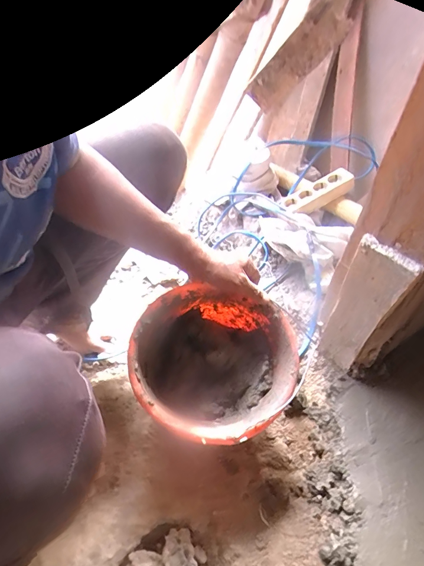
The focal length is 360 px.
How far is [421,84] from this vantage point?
412 mm

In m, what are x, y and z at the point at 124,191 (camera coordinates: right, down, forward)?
(-0.117, -0.122, 0.475)

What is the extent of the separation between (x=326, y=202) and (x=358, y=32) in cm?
41.1

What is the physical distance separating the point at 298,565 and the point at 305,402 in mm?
241

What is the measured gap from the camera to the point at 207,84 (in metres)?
0.897

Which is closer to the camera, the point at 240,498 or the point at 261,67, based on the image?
the point at 240,498

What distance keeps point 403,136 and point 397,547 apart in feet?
1.816

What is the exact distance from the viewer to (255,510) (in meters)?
0.541

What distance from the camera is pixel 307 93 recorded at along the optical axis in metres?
0.993

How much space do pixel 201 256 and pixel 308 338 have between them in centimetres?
34.1

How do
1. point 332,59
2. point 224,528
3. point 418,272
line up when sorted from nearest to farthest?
1. point 418,272
2. point 224,528
3. point 332,59

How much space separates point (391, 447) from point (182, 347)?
386 mm

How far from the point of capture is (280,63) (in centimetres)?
86.6

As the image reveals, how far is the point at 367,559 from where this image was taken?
491 millimetres

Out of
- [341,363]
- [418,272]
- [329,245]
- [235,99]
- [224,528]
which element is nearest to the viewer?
[418,272]

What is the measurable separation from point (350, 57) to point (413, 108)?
23.85 inches

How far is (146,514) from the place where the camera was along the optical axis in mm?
531

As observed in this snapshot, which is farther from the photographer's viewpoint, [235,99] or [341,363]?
[235,99]

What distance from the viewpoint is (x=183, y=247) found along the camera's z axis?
50.9 cm

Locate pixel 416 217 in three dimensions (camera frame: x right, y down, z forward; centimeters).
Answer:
(26.5, -8.5, 46.2)

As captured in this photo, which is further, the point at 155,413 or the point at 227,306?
the point at 227,306

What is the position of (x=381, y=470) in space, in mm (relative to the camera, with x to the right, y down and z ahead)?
(270, 298, 566)

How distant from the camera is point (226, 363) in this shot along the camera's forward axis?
592 millimetres
